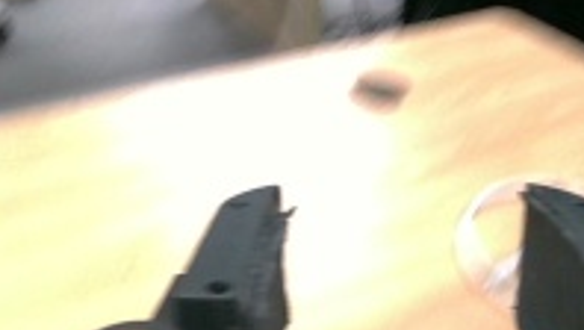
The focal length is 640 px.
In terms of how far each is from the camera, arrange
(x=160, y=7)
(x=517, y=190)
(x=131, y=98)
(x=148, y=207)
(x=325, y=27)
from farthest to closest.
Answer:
(x=160, y=7) > (x=325, y=27) > (x=131, y=98) > (x=517, y=190) > (x=148, y=207)

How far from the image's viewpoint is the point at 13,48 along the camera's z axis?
1729mm

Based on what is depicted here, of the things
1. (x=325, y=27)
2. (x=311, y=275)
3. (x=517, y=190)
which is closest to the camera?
(x=311, y=275)

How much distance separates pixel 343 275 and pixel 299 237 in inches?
1.58

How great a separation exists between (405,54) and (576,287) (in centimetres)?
55.1

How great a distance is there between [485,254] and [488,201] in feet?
0.179

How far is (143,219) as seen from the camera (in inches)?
15.39

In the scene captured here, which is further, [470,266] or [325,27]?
[325,27]

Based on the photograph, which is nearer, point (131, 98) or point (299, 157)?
point (299, 157)

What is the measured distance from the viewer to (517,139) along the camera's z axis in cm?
49.7

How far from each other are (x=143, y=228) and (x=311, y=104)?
190mm

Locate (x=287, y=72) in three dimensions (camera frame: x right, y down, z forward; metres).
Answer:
(-0.003, -0.080, 0.563)

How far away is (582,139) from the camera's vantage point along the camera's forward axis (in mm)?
504

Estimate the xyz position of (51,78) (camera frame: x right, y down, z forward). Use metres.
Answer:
(-0.584, -0.211, 1.612)

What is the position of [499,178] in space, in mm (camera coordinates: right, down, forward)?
(150, 10, 452)

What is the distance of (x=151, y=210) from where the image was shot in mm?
398

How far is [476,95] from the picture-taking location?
55.1 centimetres

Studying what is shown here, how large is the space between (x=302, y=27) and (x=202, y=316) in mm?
1678

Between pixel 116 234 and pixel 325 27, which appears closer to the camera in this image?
pixel 116 234

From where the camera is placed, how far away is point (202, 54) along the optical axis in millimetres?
1785

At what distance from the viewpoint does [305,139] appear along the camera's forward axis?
0.477 m

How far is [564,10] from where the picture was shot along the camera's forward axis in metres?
1.223

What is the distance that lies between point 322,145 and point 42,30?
1.574 meters
